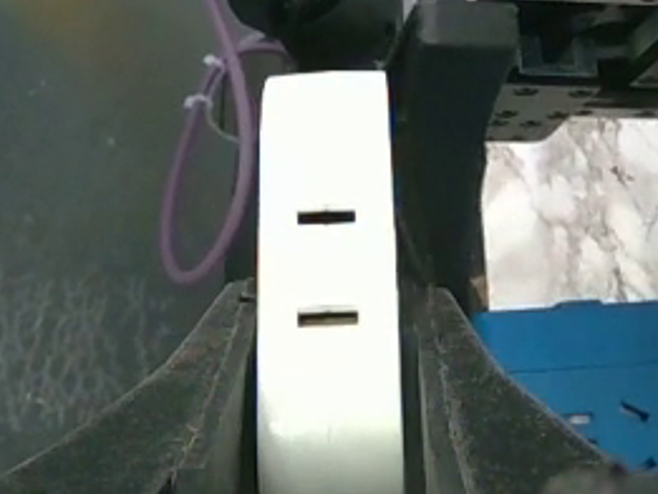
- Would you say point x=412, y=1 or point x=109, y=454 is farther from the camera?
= point x=412, y=1
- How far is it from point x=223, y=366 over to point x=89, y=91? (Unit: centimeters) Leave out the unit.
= 66.3
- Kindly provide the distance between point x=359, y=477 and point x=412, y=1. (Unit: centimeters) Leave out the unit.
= 56.6
